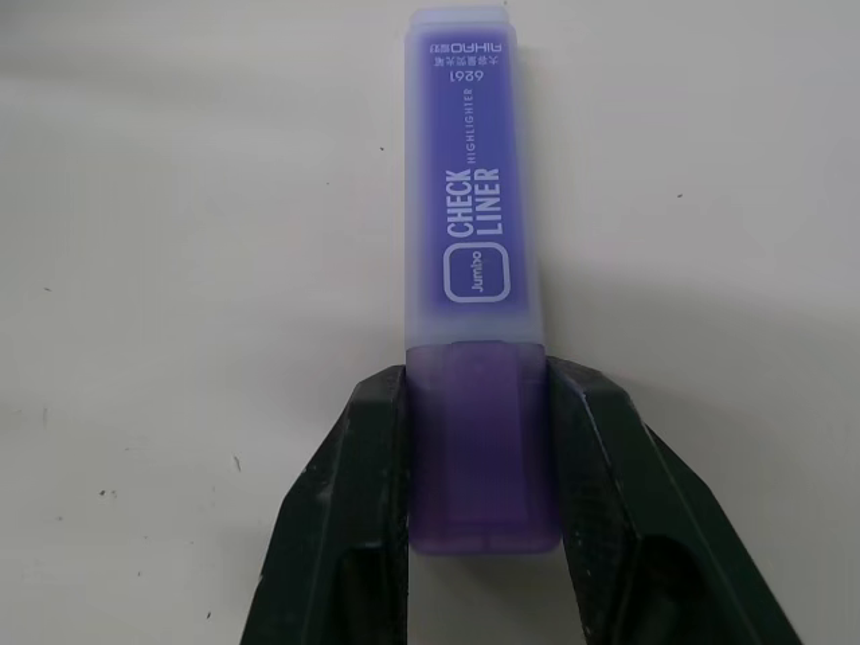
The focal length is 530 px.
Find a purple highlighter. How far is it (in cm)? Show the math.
Location: (476, 362)
Endpoints: (407, 282), (536, 279)
Size in pixels = sqrt((536 - 407)^2 + (282 - 279)^2) = 129 px
Physical size ≈ 2.3 cm
Depth = focal length * physical size / size in pixels = 530 * 2.3 / 129 = 9.4 cm
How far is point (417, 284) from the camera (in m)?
0.095
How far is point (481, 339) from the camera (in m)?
0.089
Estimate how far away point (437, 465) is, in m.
0.084
